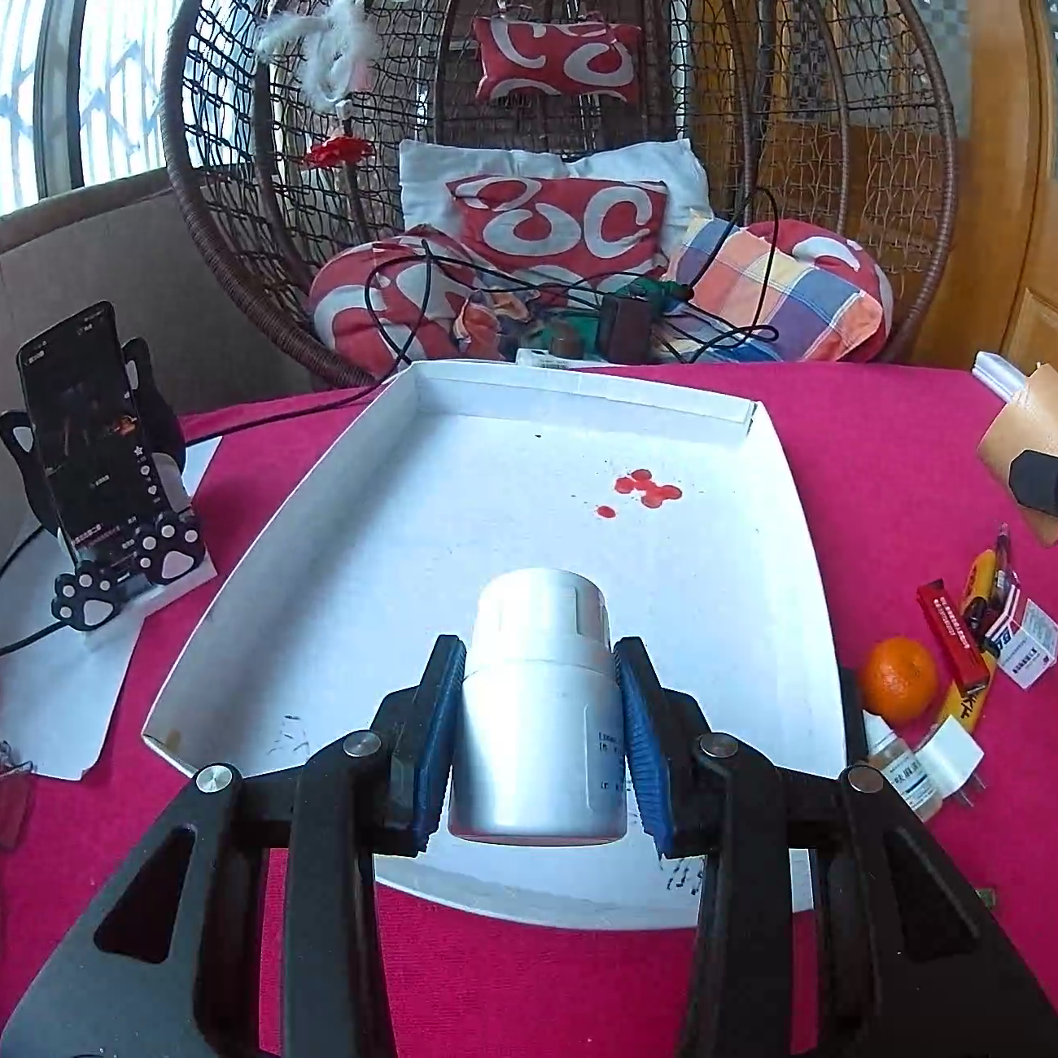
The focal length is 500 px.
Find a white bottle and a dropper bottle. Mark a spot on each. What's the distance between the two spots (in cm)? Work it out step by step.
White bottle: pixel (539, 709), depth ≈ 8.9 cm
Dropper bottle: pixel (902, 770), depth ≈ 14.8 cm
Difference in the image plane ≈ 16.3 cm
Depth difference = 14.8 - 8.9 = 5.9 cm
Total distance = sqrt(difference in the image plane^2 + depth difference^2) = sqrt(16.3^2 + 5.9^2) = 17.3 cm
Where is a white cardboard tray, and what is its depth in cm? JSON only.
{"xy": [397, 522], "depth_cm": 27.4}
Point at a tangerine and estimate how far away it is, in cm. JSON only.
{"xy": [899, 680], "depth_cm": 16.9}
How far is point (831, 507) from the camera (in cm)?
28.9
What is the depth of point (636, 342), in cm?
44.0
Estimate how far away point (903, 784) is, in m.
0.143
